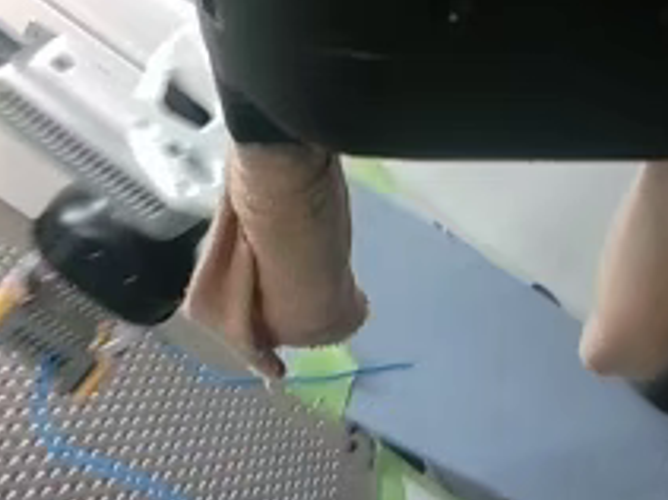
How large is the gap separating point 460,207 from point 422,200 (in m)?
0.063

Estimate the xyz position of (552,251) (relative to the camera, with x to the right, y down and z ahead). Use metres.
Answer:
(0.363, 0.003, 1.574)

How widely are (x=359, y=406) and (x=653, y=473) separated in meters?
0.481

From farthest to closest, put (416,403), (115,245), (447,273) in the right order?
(447,273)
(416,403)
(115,245)

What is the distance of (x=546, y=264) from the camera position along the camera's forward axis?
5.193ft

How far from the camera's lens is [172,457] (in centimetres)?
81.5

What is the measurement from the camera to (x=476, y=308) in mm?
1332

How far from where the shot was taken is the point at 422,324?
1232 mm

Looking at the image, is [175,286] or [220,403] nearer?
[175,286]

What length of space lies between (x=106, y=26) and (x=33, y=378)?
2.139 feet

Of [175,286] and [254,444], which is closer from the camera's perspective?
[175,286]

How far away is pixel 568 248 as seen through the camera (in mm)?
1571

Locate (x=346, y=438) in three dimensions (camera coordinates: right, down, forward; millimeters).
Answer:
(14, 198, 1011)

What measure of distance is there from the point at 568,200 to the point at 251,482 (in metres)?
0.866

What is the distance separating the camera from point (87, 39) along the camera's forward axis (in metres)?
1.299

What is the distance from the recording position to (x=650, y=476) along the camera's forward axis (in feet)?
4.154

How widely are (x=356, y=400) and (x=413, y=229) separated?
0.397m

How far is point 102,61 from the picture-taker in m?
1.310

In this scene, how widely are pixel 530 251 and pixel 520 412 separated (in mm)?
435

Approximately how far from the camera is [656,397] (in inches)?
57.15

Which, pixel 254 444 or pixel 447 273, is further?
pixel 447 273

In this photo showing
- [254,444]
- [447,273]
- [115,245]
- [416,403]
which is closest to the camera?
[115,245]

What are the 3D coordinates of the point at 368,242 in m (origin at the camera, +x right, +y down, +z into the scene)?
(0.048, -0.011, 1.312)
